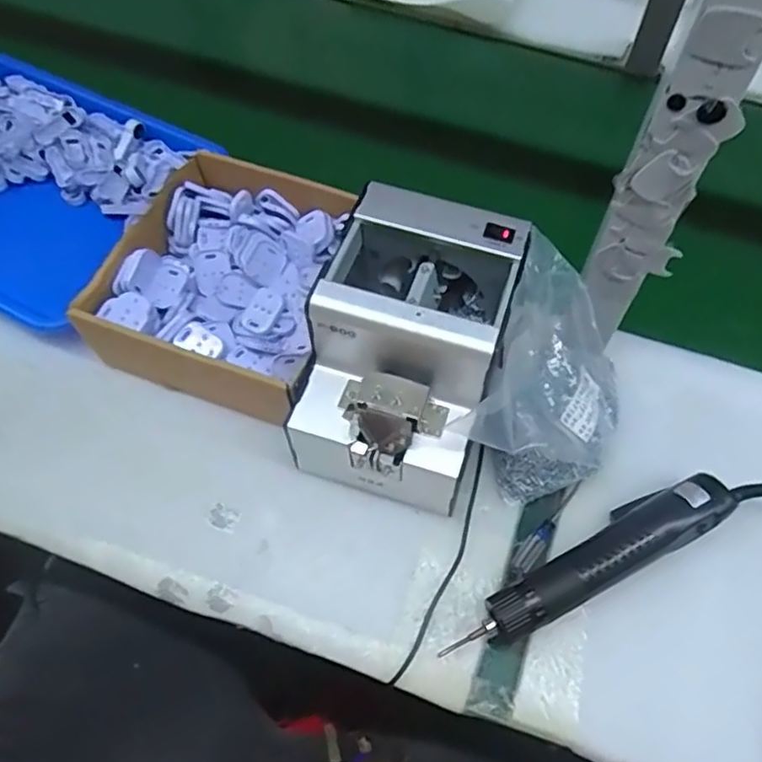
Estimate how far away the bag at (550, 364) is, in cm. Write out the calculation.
Edges: (580, 276), (505, 495)
True size ≈ 16.7 cm
Apparent size = √((580 − 505)² + (495 − 276)²) = 231 px
Focal length ≈ 630 px
Depth = focal length × true size ÷ apparent size = 630 × 16.7 ÷ 231 = 45.5 cm
